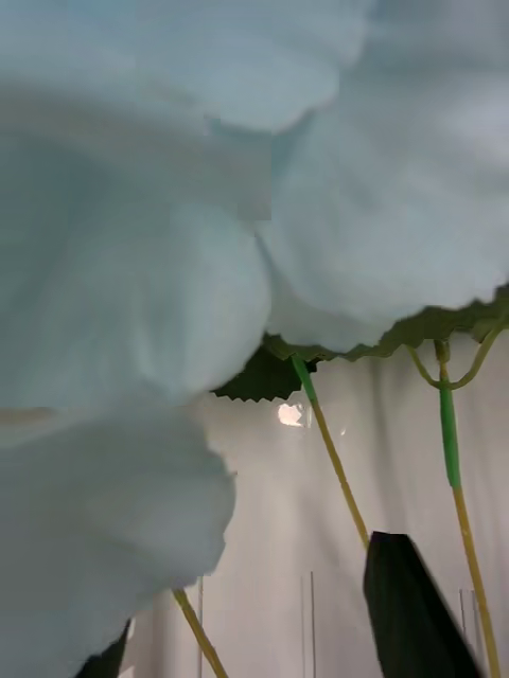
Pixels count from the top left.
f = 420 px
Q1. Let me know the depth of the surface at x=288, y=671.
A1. ~17.1 cm

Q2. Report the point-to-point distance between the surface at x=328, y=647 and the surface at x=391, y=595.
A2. ~10.2 cm

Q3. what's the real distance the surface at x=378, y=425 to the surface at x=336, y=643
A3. ~9.0 cm

